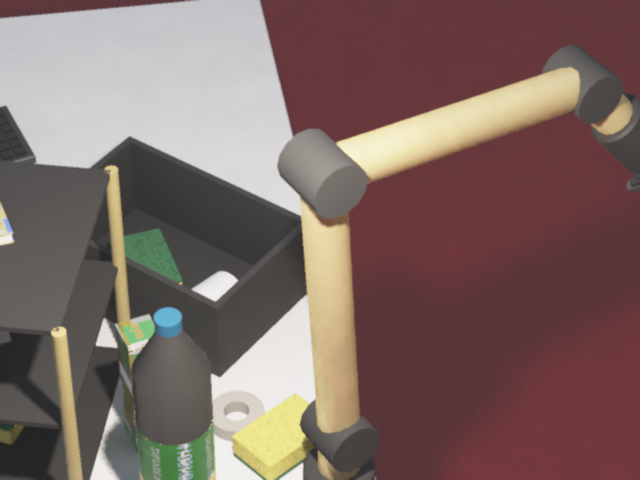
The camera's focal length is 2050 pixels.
Question: What's the depth to the bottle at (173, 404)? Reply in plain English.
Answer: The range from the camera to the bottle at (173, 404) is 2.24 m.

Question: Report the depth value at the sponge at (274, 440). Reply in plain English.
Answer: As far as I can tell, the sponge at (274, 440) is 2.45 m from the camera.

Question: If I'm looking through this camera, how far away is the surface at (269, 445)? Reply in plain English.
Answer: The surface at (269, 445) sits 2.45 m from the camera.

Question: how much farther is the surface at (438, 212) compared to the surface at (12, 155)
Reply in plain English.
Answer: The camera's distance to the surface at (438, 212) is greater than its distance to the surface at (12, 155) by 1.03 m.

Question: Find the distance between the surface at (15, 409) and the camera. Reply in plain English.
Answer: The estimated depth of the surface at (15, 409) from the camera is 2.33 m.

Question: Has the surface at (308, 451) got more than 1 m of space between it and the camera? True or false?
Answer: True.

